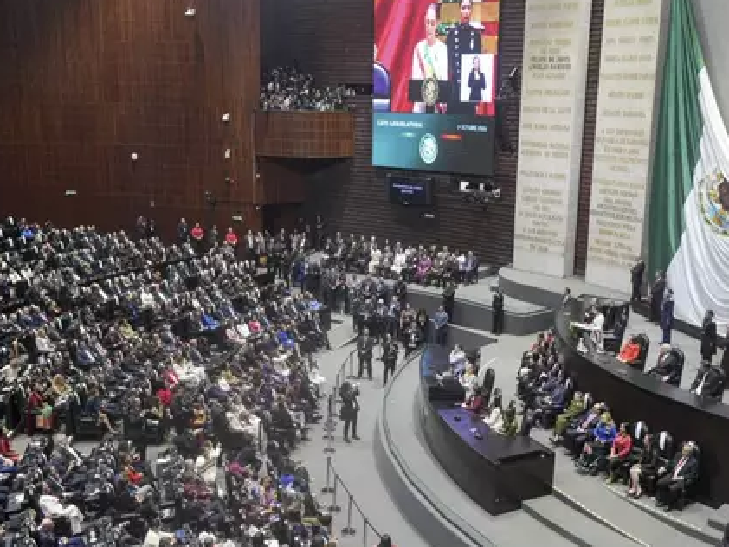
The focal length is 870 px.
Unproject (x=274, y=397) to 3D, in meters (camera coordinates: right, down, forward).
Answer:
(-1.59, 2.19, 15.42)

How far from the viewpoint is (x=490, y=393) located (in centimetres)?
1505

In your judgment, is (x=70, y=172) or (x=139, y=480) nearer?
(x=139, y=480)

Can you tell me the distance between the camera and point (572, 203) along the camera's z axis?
874 inches

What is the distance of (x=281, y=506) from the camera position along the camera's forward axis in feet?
36.7

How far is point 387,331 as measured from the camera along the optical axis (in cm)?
2020

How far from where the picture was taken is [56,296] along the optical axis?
18.3 meters

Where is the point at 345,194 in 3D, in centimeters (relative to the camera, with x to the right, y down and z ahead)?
(-60, -247, 2735)

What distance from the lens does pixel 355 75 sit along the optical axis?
86.8 feet

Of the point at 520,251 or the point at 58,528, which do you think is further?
the point at 520,251

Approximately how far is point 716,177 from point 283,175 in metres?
14.0

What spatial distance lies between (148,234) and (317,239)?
5.25 m

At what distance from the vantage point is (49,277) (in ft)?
61.3

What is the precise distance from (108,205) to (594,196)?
14567 millimetres

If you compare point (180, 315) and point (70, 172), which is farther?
point (70, 172)

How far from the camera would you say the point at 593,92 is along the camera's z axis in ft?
71.3

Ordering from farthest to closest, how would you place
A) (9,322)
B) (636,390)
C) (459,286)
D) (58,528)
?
(459,286) → (9,322) → (636,390) → (58,528)

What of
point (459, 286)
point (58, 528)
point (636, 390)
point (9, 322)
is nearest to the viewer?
point (58, 528)

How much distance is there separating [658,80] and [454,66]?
6.44m

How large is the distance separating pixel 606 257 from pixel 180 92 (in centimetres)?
1326

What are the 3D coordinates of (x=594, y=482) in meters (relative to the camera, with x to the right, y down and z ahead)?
(3.33, 3.02, 12.62)

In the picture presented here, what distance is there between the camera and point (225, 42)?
83.6ft

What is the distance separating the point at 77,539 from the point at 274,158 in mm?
17611
